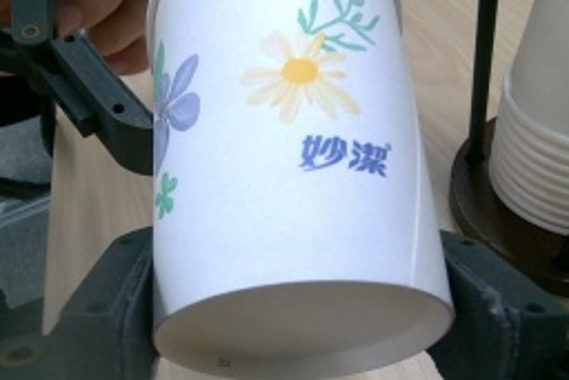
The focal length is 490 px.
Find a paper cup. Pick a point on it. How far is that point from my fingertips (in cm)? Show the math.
Where the fingertips would meet: pixel (286, 261), depth ≈ 11.2 cm
Paper cup: pixel (303, 294), depth ≈ 6.8 cm
Ahead = object depth − fingertip depth = 6.8 − 11.2 = -4.4 cm
Right of the fingertips ≈ -0.1 cm
Down from the fingertips ≈ 0.2 cm
Distance = √(ahead² + right² + down²) = √((-4.4)² + (-0.1)² + 0.2²) = 4.4 cm
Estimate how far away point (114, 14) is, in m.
0.180
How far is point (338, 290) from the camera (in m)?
0.067
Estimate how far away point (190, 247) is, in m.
0.072
